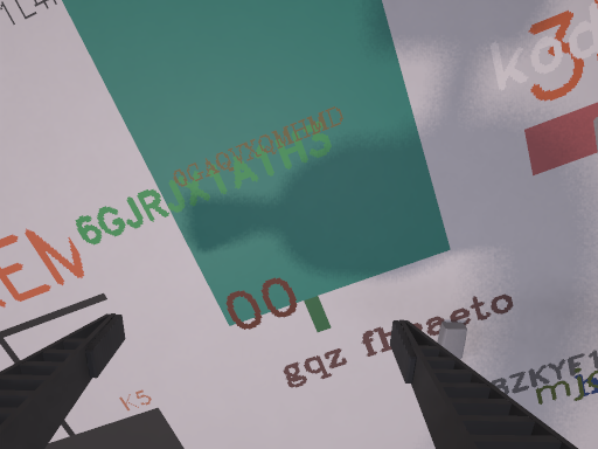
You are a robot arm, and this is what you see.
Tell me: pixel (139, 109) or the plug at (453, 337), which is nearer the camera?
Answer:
Looks like pixel (139, 109).
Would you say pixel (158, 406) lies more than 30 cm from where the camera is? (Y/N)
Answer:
N
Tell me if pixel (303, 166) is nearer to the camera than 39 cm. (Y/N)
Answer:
Y
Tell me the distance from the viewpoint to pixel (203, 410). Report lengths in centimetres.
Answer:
Roughly 19.9 cm.
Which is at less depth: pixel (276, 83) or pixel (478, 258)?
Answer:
That's pixel (276, 83).
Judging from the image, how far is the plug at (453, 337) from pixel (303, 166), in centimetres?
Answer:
Estimated: 11.2 cm.
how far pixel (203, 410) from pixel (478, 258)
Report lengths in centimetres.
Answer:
~16.6 cm
